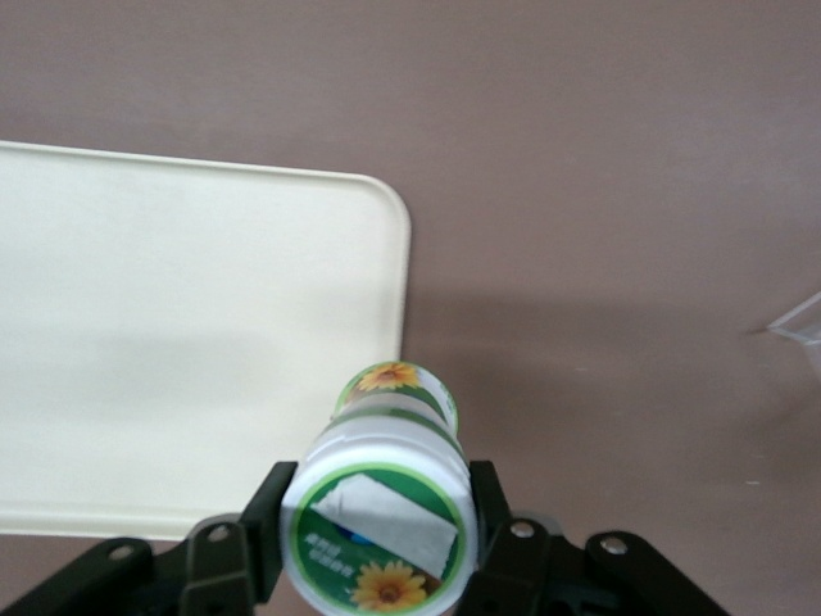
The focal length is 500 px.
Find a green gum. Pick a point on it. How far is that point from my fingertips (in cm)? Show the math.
Where the fingertips would meet: pixel (385, 478), depth ≈ 15.5 cm
Green gum: pixel (381, 507), depth ≈ 12.5 cm
Ahead = object depth − fingertip depth = 12.5 − 15.5 = -3.0 cm
Right of the fingertips ≈ 0.1 cm
Down from the fingertips ≈ -0.3 cm
Total distance = √(ahead² + right² + down²) = √((-3.0)² + 0.1² + (-0.3)²) = 3.0 cm
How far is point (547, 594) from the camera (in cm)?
8.9
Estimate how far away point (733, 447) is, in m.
0.381
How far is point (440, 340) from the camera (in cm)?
34.8
